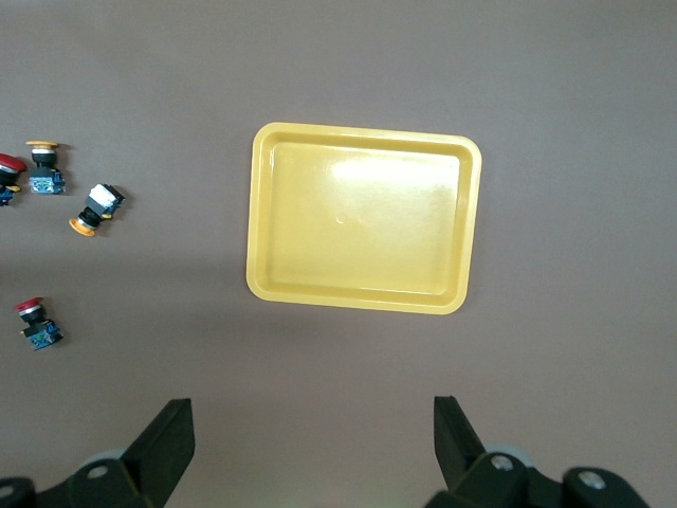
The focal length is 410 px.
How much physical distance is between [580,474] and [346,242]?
1.786ft

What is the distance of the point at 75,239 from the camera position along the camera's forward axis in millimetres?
652

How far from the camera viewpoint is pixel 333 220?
63.2 centimetres

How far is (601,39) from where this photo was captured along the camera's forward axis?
58.5 cm

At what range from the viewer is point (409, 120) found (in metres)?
0.608

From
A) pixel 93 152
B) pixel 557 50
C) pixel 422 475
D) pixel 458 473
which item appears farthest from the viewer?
pixel 422 475

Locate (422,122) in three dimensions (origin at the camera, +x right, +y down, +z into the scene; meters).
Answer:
(0.121, -0.199, 0.608)

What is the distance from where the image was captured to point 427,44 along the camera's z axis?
594 millimetres

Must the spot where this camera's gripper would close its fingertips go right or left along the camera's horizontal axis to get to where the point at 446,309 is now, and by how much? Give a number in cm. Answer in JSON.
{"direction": "right", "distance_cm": 17.0}

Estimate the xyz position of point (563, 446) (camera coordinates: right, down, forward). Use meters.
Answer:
(0.362, 0.310, 0.661)

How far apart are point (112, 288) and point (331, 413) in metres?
0.410

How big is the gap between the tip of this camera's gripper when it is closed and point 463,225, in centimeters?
49.2

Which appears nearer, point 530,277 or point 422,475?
point 530,277

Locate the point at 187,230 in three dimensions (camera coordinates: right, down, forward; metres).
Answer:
(-0.241, -0.040, 0.642)

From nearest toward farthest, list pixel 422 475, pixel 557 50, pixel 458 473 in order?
pixel 458 473, pixel 557 50, pixel 422 475

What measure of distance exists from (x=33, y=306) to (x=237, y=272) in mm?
333

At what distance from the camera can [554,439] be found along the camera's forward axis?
660mm

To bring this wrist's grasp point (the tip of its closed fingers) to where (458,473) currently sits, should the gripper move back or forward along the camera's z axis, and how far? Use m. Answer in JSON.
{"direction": "back", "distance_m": 0.046}

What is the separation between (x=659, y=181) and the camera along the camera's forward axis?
1.984 ft

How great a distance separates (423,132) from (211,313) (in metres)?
0.435

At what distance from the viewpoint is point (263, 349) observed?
2.167 ft

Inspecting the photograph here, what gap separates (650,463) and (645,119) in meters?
0.543

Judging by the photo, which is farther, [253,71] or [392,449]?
[392,449]

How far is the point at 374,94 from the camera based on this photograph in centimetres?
60.6

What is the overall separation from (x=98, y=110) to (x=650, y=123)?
32.59 inches

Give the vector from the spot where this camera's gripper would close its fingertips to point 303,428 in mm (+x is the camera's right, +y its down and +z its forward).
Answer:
(-52, 225, 510)

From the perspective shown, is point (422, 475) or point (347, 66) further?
point (422, 475)
